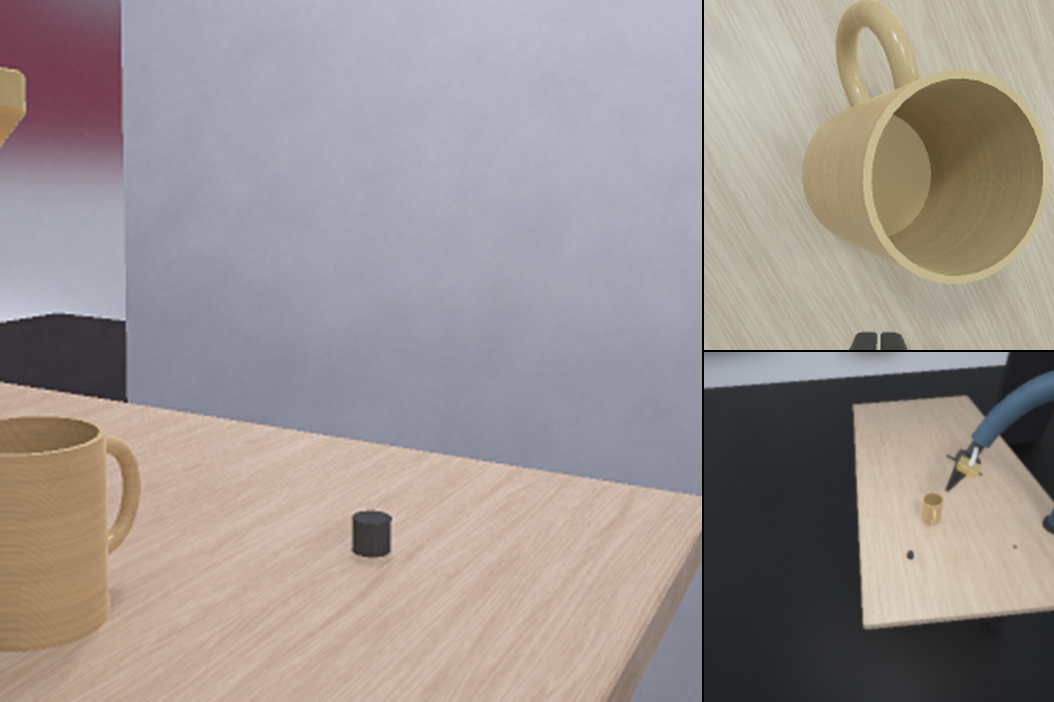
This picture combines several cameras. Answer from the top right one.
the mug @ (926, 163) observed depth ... 10.3 in
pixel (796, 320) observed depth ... 9.4 in
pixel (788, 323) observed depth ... 9.4 in
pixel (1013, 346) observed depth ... 11.4 in
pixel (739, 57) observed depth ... 9.0 in
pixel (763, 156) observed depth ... 9.2 in
